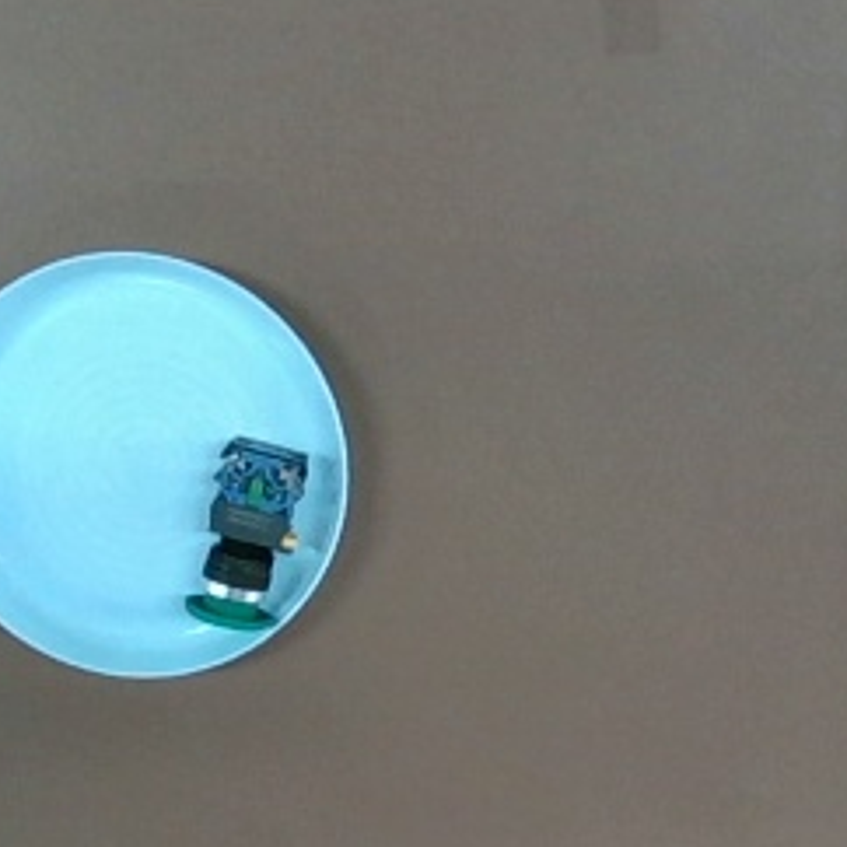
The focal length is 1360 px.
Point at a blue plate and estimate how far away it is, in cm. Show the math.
Location: (92, 386)
Opposite edges: (134, 253), (134, 677)
Span in the image = 677 - 253 = 424 px
Real span ≈ 18.3 cm
Depth = focal length * real span / span in the image = 1360 * 18.3 / 424 = 58.7 cm
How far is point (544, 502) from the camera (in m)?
0.594
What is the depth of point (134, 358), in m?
0.582
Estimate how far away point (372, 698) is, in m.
0.615
